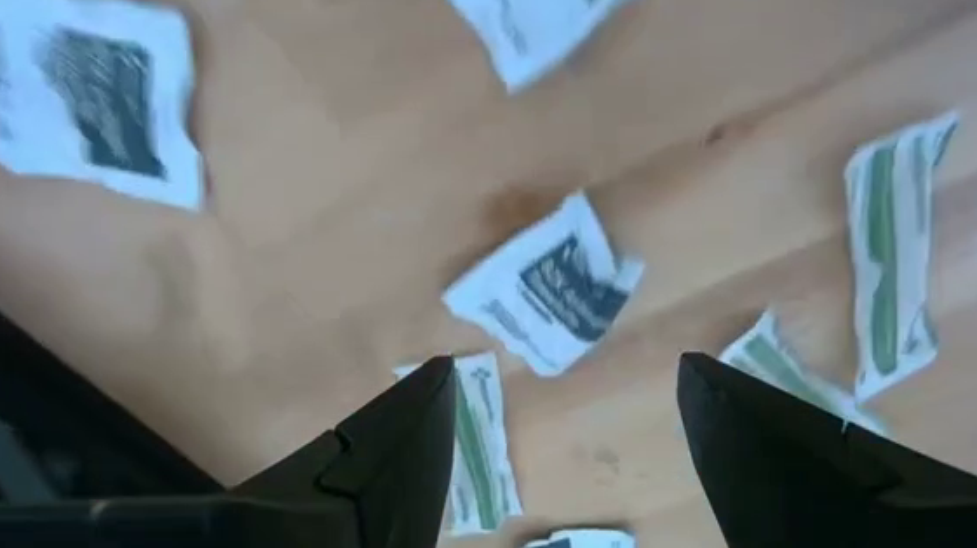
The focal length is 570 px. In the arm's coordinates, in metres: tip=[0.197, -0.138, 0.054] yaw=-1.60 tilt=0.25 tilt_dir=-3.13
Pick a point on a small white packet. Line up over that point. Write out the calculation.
Small white packet: pixel (544, 287)
Spot straight below the gripper: (548, 241)
Gap right in the picture ~ -0.002 m
Gap up in the picture ~ -0.013 m
Picture right, in the arm's axes = (cos(yaw), sin(yaw)) = (cos(-1.60), sin(-1.60)) = (-0.029, -1.000)
Picture up, in the arm's axes = (-sin(yaw), cos(yaw)) = (1.000, -0.029)
Move = gap right * picture right + gap up * picture up = -0.002 * (-0.029, -1.000) + (-0.013) * (1.000, -0.029) = (-0.013, 0.002) m
Target = tip + move = (0.197, -0.138) + (-0.013, 0.002) = (0.184, -0.136) m
Length of the move = sqrt((-0.013)**2 + 0.002**2) = 0.013 m
Lined up already (within 0.02 m)? 0.013 < 0.02, so yes
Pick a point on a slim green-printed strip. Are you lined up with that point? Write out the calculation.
Slim green-printed strip: pixel (478, 447)
Spot straight below the gripper: (548, 241)
Gap right in the picture ~ -0.022 m
Gap up in the picture ~ -0.089 m
Picture right, in the arm's axes = (cos(yaw), sin(yaw)) = (cos(-1.60), sin(-1.60)) = (-0.029, -1.000)
Picture up, in the arm's axes = (-sin(yaw), cos(yaw)) = (1.000, -0.029)
Move = gap right * picture right + gap up * picture up = -0.022 * (-0.029, -1.000) + (-0.089) * (1.000, -0.029) = (-0.088, 0.025) m
Target = tip + move = (0.197, -0.138) + (-0.088, 0.025) = (0.109, -0.113) m
Length of the move = sqrt((-0.088)**2 + 0.025**2) = 0.091 m
Lined up (within 0.02 m)? 0.091 >= 0.02, so no
